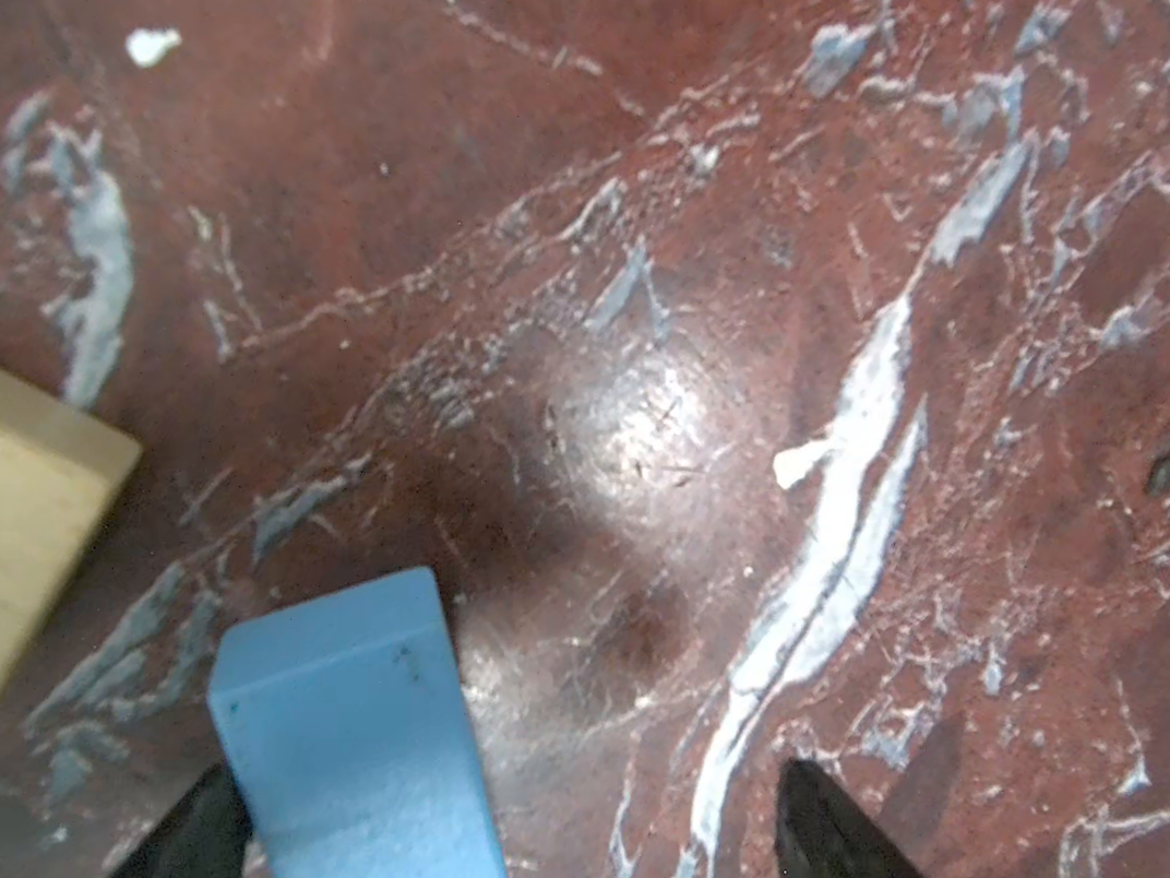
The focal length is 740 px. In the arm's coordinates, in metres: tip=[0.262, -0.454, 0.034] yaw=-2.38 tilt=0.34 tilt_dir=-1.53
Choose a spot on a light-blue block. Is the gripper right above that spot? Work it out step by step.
Light-blue block: at (333, 700)
Spot straight below the gripper: (486, 711)
Offset right in the picture ≈ -0.022 m
Offset up in the picture ≈ 0.014 m
Picture right, in the arm's axes = (cos(yaw), sin(yaw)) = (cos(-2.38), sin(-2.38)) = (-0.724, -0.690)
Picture up, in the arm's axes = (-sin(yaw), cos(yaw)) = (0.690, -0.724)
Move = offset right · picture right + offset up · picture up = -0.022 · (-0.724, -0.690) + 0.014 · (0.690, -0.724) = (0.026, 0.005) m
Target = tip + move = (0.262, -0.454) + (0.026, 0.005) = (0.288, -0.449) m
Distance to move = √(0.026² + 0.005²) = 0.026 m
Lined up (within 0.02 m)? 0.026 ≥ 0.02, so no
